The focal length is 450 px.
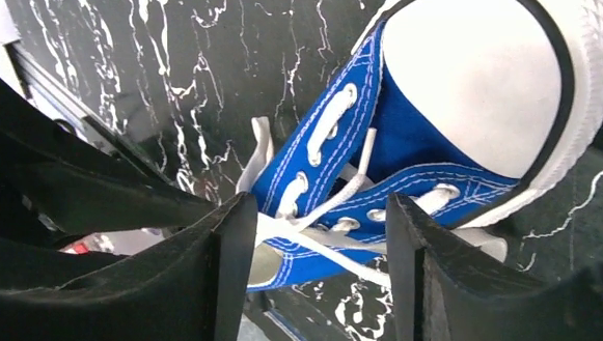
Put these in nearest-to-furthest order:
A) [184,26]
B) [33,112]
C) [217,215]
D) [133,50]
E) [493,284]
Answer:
1. [493,284]
2. [217,215]
3. [33,112]
4. [184,26]
5. [133,50]

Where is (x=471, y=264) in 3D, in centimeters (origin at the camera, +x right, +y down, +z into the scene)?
(3.2, 1.8, 8.2)

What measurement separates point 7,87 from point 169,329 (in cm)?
15.0

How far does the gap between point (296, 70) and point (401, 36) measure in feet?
0.369

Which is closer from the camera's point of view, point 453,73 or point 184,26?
point 453,73

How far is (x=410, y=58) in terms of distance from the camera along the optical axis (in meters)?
0.141

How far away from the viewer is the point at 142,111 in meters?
0.440

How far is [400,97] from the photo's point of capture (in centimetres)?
14.9

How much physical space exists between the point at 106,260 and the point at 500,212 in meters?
0.156

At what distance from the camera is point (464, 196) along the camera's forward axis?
6.29 inches

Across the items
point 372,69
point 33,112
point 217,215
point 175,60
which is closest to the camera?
point 217,215

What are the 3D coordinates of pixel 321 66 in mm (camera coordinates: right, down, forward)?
(11, -54, 234)

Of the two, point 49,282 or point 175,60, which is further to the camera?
point 175,60

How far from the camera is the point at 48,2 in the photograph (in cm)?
48.2

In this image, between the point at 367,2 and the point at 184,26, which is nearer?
the point at 367,2

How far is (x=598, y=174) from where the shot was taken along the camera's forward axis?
0.507ft

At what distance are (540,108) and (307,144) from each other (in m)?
0.094

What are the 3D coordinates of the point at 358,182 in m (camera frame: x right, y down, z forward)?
(0.022, 0.005, 0.173)

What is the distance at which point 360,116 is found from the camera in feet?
0.530

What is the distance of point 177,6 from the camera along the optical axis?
30.6 cm

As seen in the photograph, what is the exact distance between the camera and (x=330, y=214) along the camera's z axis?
0.630ft

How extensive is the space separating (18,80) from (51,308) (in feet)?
2.587

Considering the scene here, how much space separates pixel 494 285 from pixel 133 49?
1.252 feet
